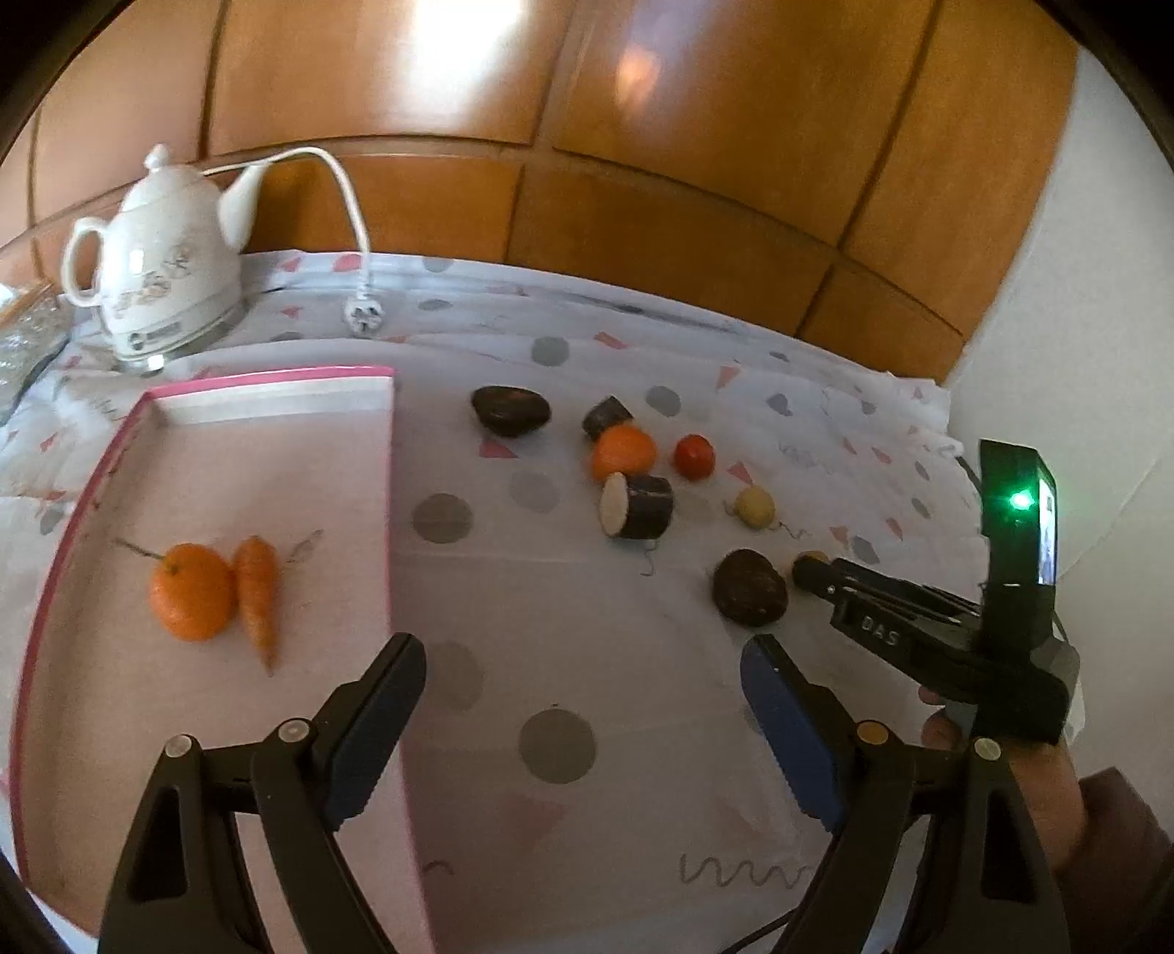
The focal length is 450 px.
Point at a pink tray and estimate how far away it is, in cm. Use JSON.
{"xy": [279, 455], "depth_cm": 21.2}
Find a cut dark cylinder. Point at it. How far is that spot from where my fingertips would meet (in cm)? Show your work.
Where the fingertips would meet: pixel (581, 628), depth ≈ 13.1 cm
Cut dark cylinder: pixel (633, 505), depth ≈ 22.3 cm
Forward = object depth - fingertip depth = 22.3 - 13.1 = 9.2 cm
Right of the fingertips ≈ 2.5 cm
Down from the fingertips ≈ -3.8 cm
Distance = sqrt(forward^2 + right^2 + down^2) = sqrt(9.2^2 + 2.5^2 + (-3.8)^2) = 10.3 cm
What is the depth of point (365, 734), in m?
0.076
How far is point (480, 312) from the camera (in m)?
0.377
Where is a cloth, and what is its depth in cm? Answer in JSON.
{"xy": [596, 789], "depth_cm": 14.8}
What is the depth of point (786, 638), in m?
0.226
